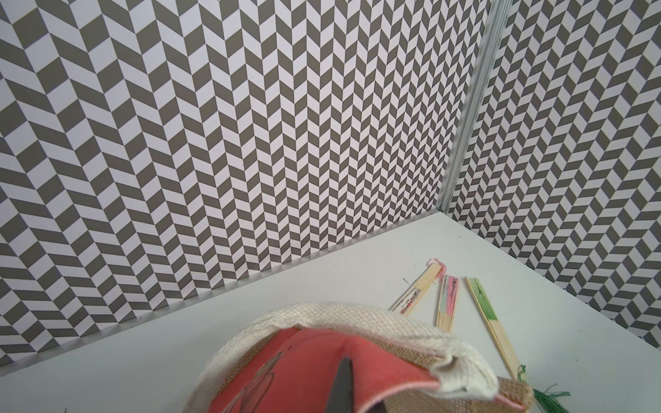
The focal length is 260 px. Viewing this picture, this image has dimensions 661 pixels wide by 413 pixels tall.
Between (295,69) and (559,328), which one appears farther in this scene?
(559,328)

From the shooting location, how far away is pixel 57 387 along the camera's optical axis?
0.364 metres

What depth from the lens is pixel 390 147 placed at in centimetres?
63.4

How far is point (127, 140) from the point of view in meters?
0.356

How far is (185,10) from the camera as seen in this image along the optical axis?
334 millimetres

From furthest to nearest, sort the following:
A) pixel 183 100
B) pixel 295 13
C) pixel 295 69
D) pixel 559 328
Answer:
1. pixel 559 328
2. pixel 295 69
3. pixel 295 13
4. pixel 183 100

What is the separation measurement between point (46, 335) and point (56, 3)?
423 millimetres

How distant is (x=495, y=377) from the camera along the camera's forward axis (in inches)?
3.67

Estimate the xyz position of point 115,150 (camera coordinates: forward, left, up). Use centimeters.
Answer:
(35.5, 28.3, 6.8)

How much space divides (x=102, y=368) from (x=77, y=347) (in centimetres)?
9.3

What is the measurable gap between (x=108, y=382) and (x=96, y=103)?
356mm

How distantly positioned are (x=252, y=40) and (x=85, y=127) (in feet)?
0.773

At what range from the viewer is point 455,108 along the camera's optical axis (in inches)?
27.71

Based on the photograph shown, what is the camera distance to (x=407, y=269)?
59.6cm

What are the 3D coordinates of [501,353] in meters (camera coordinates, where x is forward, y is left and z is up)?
(0.426, -0.299, -0.240)

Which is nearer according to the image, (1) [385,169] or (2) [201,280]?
(2) [201,280]

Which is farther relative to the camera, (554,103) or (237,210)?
(554,103)

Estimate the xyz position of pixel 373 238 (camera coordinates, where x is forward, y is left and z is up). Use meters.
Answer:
(0.687, -0.118, -0.083)

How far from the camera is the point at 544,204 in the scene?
0.612 metres

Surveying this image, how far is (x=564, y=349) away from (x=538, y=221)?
30.0 centimetres

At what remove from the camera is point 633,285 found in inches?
19.47

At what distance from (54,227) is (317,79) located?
0.429m

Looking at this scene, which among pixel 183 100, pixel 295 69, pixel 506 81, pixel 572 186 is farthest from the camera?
pixel 506 81
